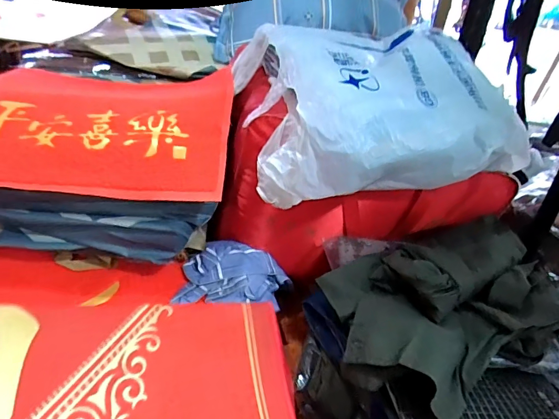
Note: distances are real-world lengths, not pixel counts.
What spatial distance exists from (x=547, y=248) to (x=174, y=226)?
759mm

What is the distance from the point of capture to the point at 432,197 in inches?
32.02

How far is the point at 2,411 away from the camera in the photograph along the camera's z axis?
358 millimetres

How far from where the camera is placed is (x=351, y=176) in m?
0.69

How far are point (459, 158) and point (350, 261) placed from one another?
262 millimetres

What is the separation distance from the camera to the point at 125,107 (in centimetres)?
81.8

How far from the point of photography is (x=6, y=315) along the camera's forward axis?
0.40 meters

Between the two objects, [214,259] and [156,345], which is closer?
[156,345]

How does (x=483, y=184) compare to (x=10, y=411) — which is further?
(x=483, y=184)

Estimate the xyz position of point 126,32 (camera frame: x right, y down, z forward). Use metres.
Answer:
(-0.466, -0.540, 1.227)

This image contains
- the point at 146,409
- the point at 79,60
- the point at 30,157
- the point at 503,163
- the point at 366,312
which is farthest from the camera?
the point at 79,60

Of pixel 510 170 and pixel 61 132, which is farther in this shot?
pixel 510 170

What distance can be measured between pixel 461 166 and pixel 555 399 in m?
0.38

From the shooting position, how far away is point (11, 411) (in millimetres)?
363

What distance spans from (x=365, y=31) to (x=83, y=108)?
82.7cm

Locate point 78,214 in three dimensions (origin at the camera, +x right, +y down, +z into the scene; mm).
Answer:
(-383, 10, 769)

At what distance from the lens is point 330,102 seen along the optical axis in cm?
67.0

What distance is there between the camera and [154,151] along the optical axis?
0.75 m

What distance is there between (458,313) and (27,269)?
2.668ft

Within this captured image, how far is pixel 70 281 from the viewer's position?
0.83m

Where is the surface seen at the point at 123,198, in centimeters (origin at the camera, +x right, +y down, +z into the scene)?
(-28.7, -2.1, 74.4)

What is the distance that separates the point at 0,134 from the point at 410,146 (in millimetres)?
722

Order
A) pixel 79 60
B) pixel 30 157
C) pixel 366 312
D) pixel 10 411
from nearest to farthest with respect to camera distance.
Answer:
pixel 10 411, pixel 366 312, pixel 30 157, pixel 79 60
